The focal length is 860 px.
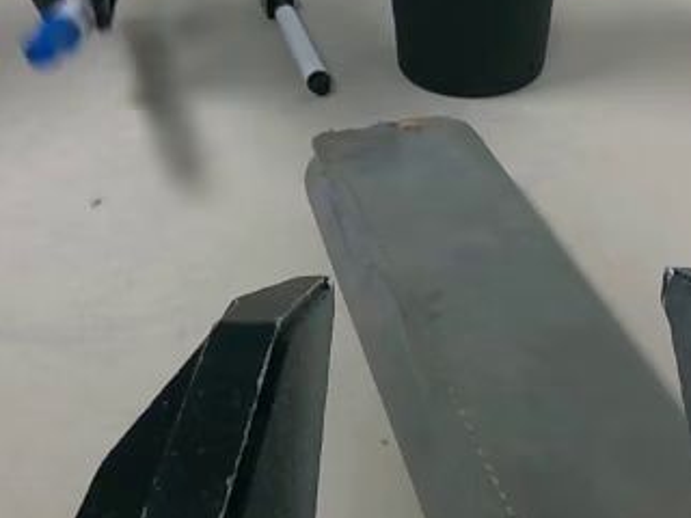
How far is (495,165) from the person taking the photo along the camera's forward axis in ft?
0.746

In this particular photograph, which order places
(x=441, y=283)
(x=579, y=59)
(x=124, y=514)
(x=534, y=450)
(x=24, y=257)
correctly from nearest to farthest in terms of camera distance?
(x=124, y=514) < (x=534, y=450) < (x=441, y=283) < (x=24, y=257) < (x=579, y=59)

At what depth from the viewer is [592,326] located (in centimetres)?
17.8

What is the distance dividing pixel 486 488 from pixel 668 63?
0.234 metres

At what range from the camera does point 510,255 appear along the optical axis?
198 mm

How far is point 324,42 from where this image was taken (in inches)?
13.81

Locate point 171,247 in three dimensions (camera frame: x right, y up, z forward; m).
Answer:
(-0.050, 0.004, 0.253)

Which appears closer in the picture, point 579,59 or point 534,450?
point 534,450

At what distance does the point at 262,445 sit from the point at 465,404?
0.097 metres

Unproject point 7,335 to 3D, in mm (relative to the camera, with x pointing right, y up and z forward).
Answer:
(-87, -20, 228)

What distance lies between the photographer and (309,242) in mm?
251

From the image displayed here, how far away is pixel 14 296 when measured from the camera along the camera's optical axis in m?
0.240

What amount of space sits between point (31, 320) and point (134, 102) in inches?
4.52

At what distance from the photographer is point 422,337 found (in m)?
0.177

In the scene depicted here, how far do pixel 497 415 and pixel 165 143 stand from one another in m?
0.178

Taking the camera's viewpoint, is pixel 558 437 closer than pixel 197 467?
No

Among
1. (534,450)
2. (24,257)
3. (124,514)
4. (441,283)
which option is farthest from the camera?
(24,257)

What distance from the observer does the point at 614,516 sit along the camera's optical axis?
5.46 inches

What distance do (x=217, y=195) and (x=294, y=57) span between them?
88mm

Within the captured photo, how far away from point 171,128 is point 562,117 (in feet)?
0.452

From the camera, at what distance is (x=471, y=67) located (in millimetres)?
300

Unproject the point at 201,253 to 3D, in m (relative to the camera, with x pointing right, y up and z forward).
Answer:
(-0.041, 0.002, 0.250)

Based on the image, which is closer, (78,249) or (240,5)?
(78,249)
